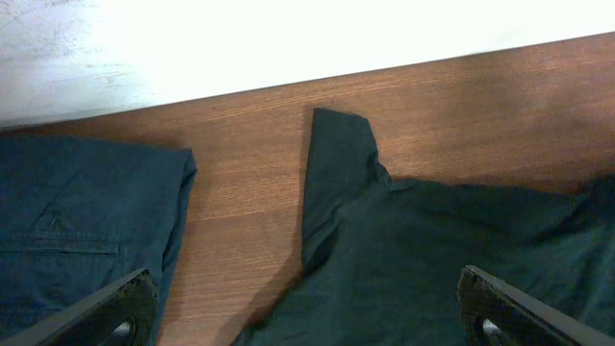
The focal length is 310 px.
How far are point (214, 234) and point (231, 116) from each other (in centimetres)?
13.8

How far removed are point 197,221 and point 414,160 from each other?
25.4cm

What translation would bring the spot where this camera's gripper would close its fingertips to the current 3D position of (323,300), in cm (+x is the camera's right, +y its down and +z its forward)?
(1.6, 9.2, 21.5)

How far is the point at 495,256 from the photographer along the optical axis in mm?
328

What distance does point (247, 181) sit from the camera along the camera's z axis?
1.172 feet

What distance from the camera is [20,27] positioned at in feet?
0.758

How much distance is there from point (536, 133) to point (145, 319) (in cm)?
41.7

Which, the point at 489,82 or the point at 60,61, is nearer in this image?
the point at 60,61

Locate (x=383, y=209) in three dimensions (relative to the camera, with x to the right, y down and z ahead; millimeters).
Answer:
(83, 39, 343)

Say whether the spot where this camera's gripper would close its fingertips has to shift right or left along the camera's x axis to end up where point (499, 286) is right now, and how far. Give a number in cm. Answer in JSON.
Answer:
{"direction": "right", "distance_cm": 4.9}

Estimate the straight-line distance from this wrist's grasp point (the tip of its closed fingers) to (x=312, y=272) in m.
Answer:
0.235

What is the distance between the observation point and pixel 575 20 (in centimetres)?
34.0

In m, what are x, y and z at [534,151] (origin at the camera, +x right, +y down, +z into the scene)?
(0.257, -0.025, 0.351)

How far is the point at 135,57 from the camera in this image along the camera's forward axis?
0.284 metres

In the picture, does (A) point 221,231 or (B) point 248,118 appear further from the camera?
(B) point 248,118

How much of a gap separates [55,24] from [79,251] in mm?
207

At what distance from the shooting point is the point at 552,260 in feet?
1.063

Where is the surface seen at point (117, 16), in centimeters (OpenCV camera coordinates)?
(-14.5, -11.9, 23.4)

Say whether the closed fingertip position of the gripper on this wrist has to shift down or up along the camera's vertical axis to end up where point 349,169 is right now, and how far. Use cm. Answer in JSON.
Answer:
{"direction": "up", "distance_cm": 3.8}

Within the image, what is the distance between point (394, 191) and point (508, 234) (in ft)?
0.422

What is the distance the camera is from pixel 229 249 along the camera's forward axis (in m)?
0.342

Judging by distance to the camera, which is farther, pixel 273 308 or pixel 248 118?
pixel 248 118

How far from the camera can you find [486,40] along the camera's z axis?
0.351 m

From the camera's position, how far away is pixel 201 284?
1.101 ft

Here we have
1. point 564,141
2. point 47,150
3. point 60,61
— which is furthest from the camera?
point 564,141

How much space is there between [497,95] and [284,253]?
30.8cm

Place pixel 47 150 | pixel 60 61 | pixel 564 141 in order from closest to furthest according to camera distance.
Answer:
1. pixel 60 61
2. pixel 47 150
3. pixel 564 141
